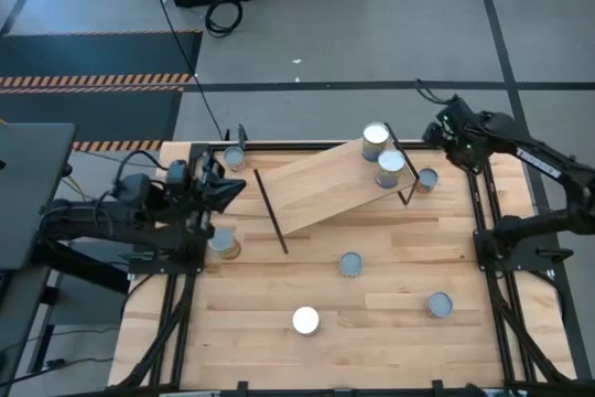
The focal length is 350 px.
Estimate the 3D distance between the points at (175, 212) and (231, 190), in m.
0.125
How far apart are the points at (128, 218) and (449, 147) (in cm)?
75.3
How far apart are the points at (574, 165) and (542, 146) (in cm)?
6.9
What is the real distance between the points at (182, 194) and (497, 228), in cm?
75.8
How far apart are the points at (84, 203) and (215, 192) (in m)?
0.311
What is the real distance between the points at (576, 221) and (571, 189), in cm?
6.7
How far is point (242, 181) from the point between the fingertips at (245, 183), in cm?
0.6
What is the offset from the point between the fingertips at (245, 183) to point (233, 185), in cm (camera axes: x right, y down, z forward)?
-2.2, 0.4, -0.5
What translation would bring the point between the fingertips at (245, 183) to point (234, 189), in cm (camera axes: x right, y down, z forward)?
-2.0, 1.1, -0.5
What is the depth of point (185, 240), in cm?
93.1
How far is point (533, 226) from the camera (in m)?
0.819
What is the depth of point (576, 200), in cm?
66.2
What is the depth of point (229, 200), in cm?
68.5
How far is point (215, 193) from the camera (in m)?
0.666
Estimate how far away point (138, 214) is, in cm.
68.7
